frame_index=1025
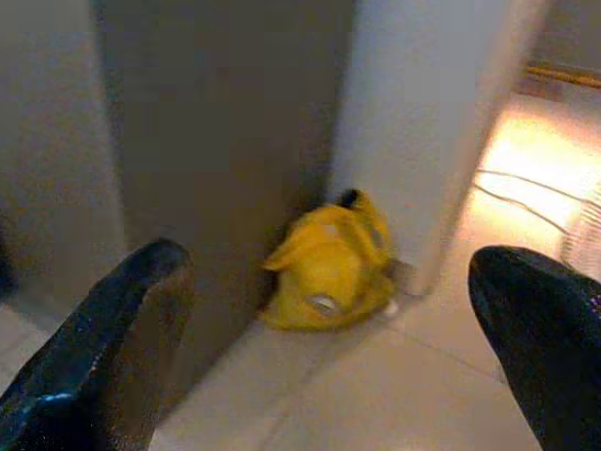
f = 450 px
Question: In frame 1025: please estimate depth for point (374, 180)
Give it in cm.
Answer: 102.3

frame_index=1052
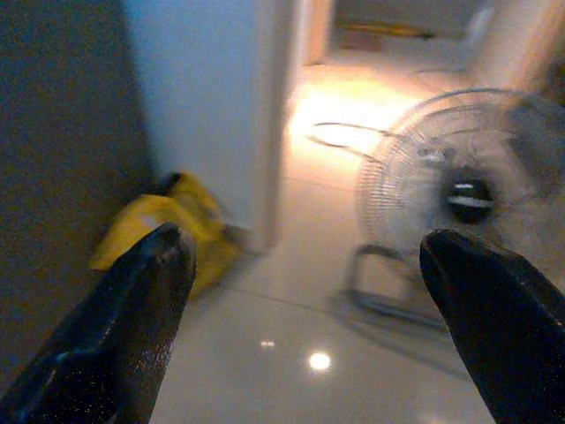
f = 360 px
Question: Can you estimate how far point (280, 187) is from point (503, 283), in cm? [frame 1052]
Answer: 86.0

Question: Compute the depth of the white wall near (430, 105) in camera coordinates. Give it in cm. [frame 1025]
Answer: 88.8

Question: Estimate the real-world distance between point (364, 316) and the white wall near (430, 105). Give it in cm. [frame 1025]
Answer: 48.9

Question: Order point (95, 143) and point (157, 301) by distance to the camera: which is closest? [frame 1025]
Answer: point (157, 301)

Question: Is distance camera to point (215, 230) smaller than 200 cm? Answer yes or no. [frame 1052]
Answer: yes

